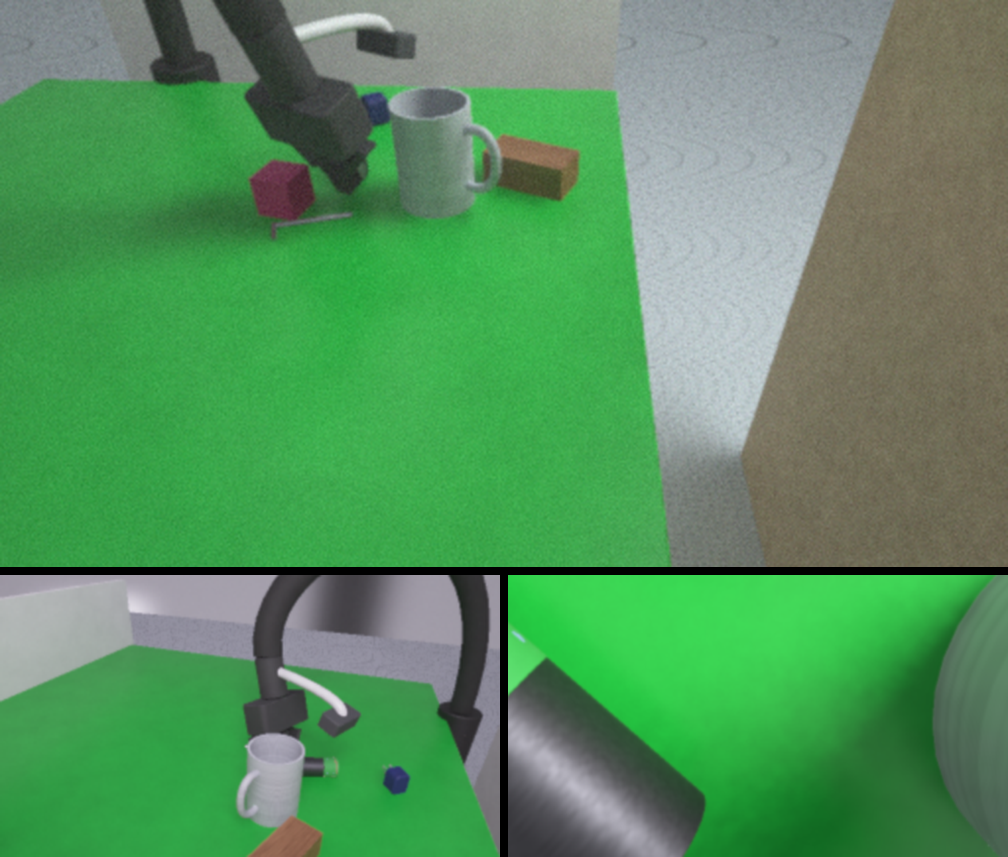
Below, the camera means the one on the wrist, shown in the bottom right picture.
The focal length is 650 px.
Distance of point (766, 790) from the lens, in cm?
~13.2 cm
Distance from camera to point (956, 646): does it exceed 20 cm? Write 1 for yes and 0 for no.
0
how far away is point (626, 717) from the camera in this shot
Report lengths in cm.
~12.5 cm
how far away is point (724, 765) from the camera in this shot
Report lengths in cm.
~13.0 cm
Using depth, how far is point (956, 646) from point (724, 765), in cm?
~4.9 cm
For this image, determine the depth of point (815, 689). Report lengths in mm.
~127 mm
